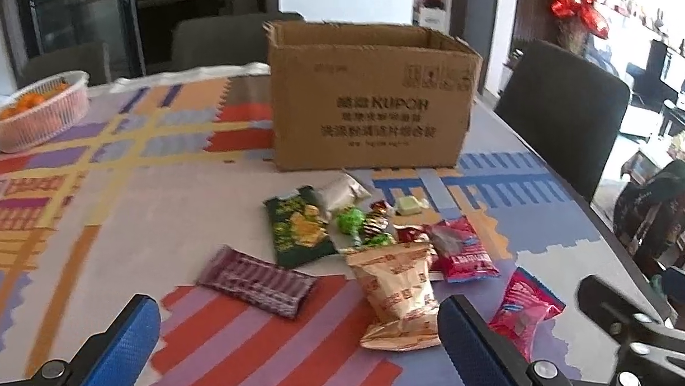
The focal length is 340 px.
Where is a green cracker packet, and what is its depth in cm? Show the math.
Location: (301, 238)
Endpoints: (273, 237), (323, 218)
Span in pixels = sqrt((323 - 273)^2 + (237 - 218)^2) = 53 px
Real span ≈ 4.9 cm
Depth = focal length * real span / span in pixels = 340 * 4.9 / 53 = 31.4 cm
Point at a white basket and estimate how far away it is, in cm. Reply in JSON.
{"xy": [15, 134], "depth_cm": 47.9}
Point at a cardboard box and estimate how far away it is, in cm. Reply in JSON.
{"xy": [359, 96], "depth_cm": 34.7}
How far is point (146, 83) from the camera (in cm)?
73.0
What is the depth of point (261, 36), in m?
0.85
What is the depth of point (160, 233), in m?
0.33
